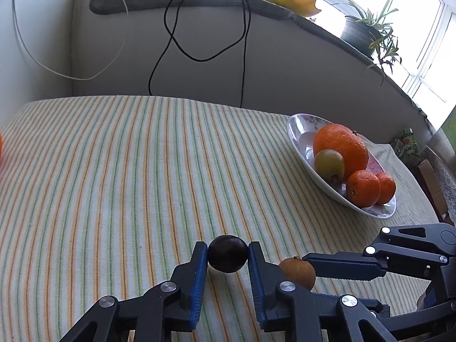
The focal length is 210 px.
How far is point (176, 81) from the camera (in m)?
0.404
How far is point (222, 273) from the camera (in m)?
0.128
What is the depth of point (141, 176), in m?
0.160
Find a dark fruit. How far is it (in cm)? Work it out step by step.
Position in the image: (227, 253)
Endpoints: (221, 272), (233, 235)
Size in the image = √((233 - 221)² + (272 - 235)²) = 39 px
True size ≈ 2.3 cm
Depth = focal length · true size / size in the image = 210 · 2.3 / 39 = 12.4 cm
